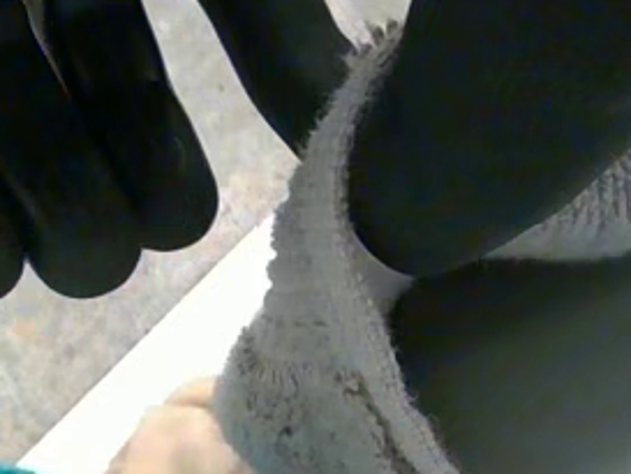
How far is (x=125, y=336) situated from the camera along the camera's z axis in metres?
0.61

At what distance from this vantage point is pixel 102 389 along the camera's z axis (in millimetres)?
580

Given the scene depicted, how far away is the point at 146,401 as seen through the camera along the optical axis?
1.679 feet

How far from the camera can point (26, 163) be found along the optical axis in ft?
0.39

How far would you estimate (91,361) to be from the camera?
601 millimetres

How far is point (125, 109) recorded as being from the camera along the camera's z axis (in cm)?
13.2

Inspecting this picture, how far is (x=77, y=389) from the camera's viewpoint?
1.967 feet
